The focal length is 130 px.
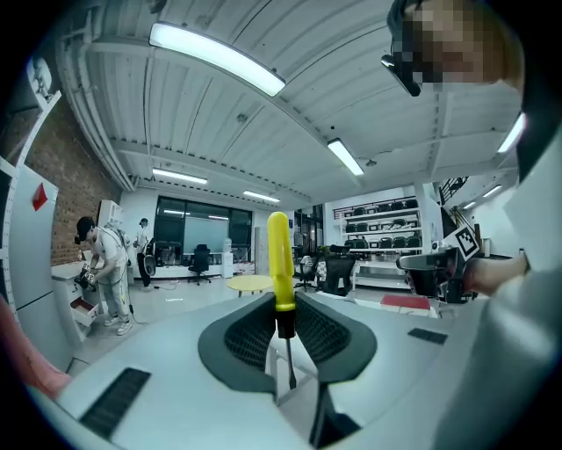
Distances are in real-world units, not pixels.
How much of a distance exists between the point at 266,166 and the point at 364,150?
2129mm

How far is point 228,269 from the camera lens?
13.544 feet

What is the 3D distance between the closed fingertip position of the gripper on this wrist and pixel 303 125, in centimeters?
198.1

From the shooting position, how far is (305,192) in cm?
443.7

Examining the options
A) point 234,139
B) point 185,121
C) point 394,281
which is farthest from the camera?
point 394,281

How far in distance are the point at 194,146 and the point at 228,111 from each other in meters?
1.10

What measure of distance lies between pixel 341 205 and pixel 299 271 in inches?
183.01

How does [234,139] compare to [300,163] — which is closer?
[234,139]

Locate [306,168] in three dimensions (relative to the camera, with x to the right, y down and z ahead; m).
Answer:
(0.542, -1.387, 2.957)

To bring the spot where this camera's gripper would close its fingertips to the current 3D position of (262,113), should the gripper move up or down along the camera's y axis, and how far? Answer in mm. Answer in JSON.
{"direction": "up", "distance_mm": 1637}

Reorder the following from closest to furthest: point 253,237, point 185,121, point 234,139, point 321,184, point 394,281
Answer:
point 185,121 → point 234,139 → point 394,281 → point 321,184 → point 253,237

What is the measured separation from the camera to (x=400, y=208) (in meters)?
2.51

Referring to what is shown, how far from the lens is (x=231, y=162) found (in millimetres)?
2665

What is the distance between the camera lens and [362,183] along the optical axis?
3457 millimetres

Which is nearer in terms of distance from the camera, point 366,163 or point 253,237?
point 366,163

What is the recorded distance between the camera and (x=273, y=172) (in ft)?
10.51

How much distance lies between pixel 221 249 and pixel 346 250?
426.0 centimetres

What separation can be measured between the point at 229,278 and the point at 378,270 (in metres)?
4.85

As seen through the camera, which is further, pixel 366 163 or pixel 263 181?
pixel 263 181

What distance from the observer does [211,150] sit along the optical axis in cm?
221.7

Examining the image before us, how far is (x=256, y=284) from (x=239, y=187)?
11.341 ft

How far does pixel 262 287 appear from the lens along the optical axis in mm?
1334

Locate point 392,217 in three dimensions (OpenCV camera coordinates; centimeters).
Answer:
(285.9, -24.4, 289.8)

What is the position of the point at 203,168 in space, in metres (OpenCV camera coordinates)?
(-1.708, -1.254, 2.448)

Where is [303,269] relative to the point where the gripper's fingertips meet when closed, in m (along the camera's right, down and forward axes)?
(0.471, 0.957, 2.919)

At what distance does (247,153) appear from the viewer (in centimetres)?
241.7

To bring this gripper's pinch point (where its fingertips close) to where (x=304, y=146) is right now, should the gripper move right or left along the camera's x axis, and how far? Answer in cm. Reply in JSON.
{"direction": "right", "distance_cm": 38.1}
